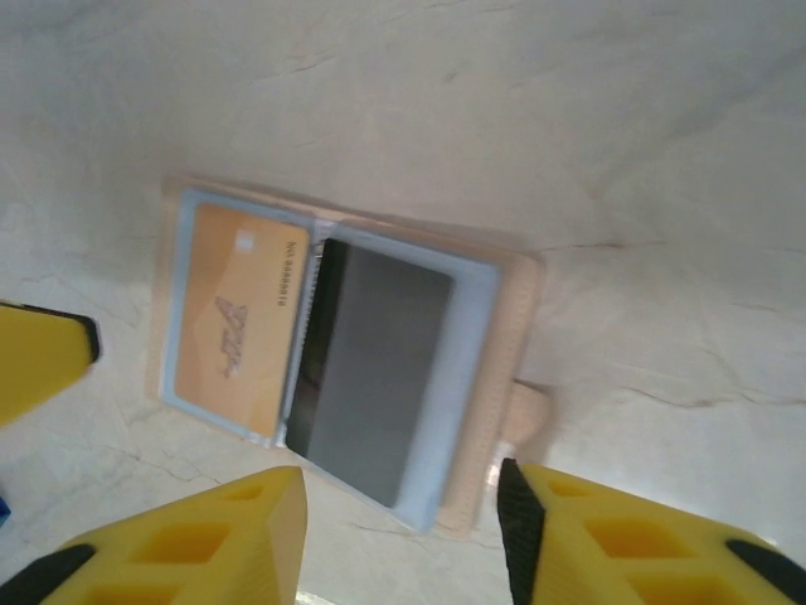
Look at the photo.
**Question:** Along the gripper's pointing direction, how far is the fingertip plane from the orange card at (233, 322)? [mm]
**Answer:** Approx. 107 mm

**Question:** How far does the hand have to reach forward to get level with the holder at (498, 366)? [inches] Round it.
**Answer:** Approx. 3 in

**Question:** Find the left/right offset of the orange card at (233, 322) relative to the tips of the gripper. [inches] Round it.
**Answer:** Left by 3 in

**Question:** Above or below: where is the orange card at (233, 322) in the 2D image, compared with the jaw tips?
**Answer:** Above

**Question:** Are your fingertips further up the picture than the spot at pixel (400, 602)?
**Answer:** Yep

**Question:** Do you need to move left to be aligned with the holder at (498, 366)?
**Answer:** Nope

